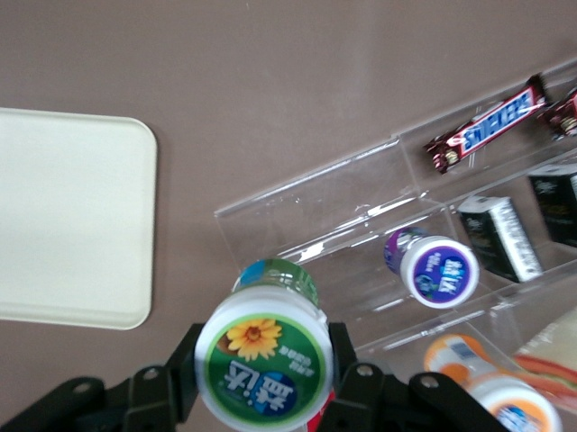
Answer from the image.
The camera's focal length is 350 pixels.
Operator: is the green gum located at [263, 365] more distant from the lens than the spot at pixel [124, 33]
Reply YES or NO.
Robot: NO.
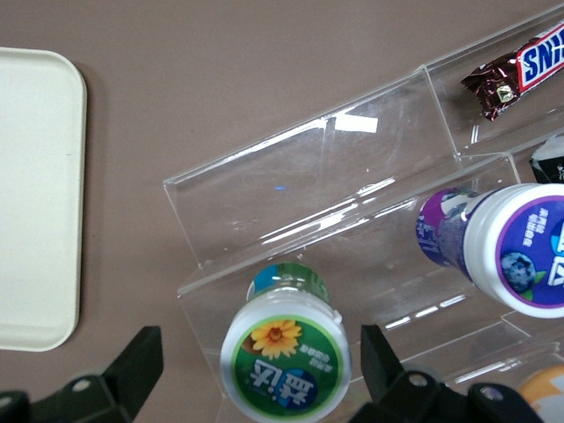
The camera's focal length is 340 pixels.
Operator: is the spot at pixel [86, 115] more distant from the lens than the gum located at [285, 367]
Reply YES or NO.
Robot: YES.
